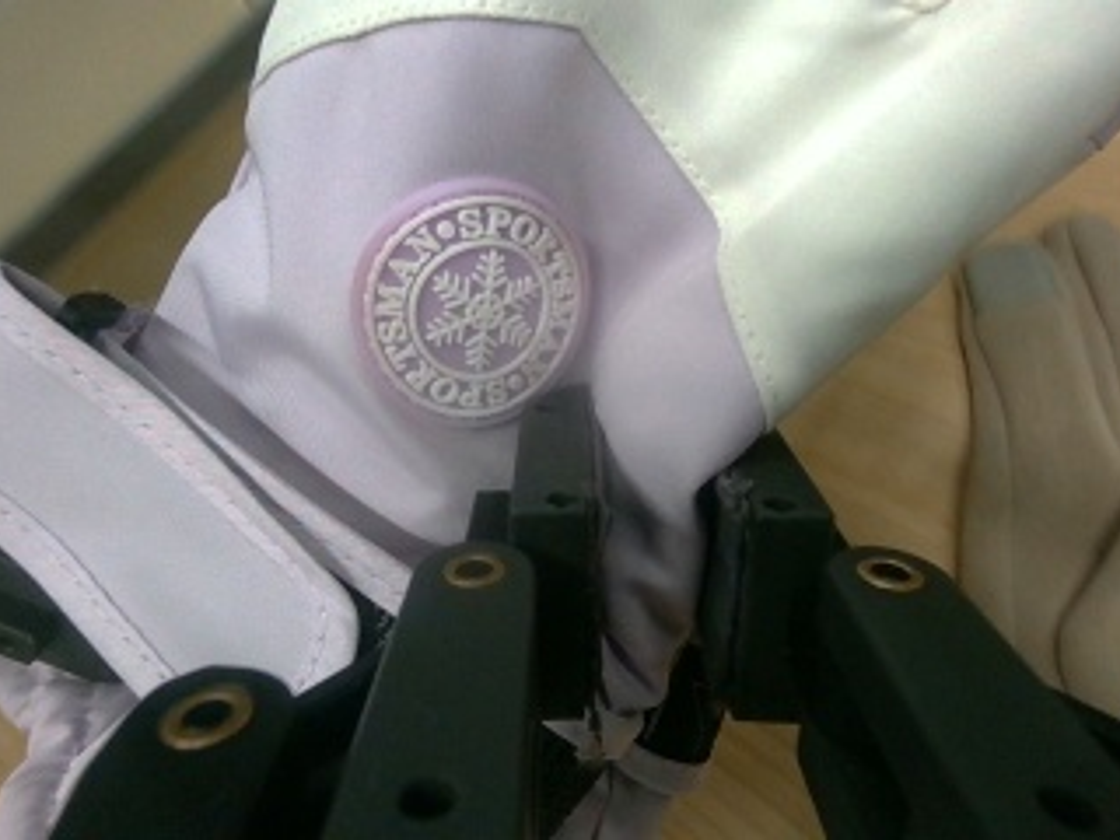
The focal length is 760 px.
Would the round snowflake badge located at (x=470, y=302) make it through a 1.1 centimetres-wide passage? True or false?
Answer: false
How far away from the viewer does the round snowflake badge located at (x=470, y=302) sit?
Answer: 9.2 centimetres, roughly.
